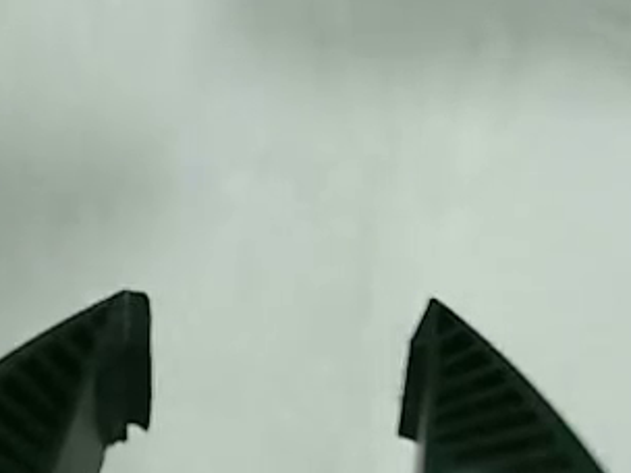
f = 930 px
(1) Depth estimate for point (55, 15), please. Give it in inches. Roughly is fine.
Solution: 7 inches or so.
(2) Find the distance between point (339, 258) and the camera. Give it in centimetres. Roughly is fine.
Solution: Point (339, 258) sits about 19 centimetres away.
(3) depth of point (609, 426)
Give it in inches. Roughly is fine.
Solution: Close to 8 inches.
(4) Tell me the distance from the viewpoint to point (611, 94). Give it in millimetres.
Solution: 206 millimetres, roughly.
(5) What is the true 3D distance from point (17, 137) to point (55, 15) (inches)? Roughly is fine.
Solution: They're about 1 inch apart.
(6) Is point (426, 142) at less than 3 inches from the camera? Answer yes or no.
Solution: No
